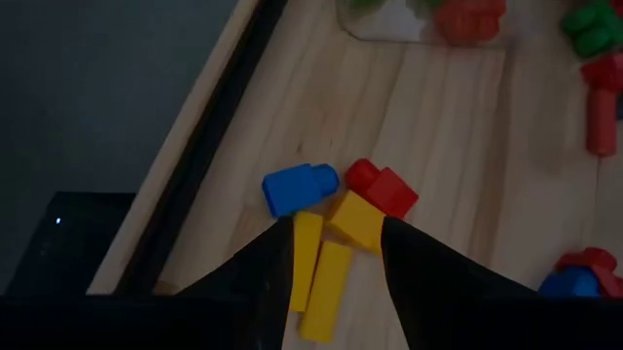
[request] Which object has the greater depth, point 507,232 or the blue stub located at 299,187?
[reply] point 507,232
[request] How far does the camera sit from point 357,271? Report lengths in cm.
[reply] 27.0
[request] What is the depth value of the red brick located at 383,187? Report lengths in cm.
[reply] 25.8
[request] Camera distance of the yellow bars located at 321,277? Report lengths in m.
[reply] 0.248
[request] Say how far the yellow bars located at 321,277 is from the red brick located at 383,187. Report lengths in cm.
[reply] 8.8
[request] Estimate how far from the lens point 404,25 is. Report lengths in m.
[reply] 0.340
